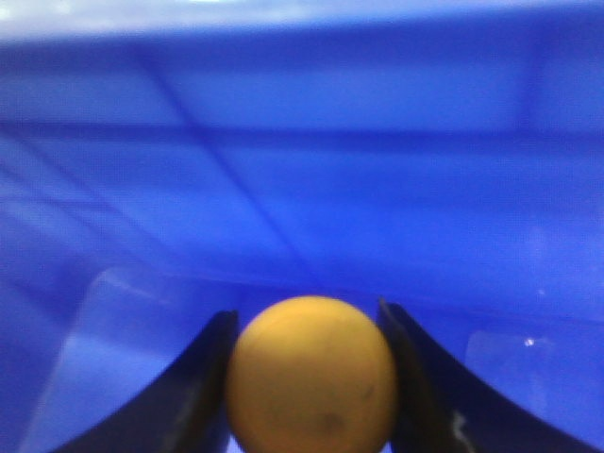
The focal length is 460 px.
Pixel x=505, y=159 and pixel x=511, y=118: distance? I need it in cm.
1.4 centimeters
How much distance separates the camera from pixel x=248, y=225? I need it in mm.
166 millimeters
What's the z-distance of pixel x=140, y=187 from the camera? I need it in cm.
15.6 centimeters
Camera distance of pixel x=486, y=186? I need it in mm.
113 millimeters
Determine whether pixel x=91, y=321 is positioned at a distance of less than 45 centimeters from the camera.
Yes
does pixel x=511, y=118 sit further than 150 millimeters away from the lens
No
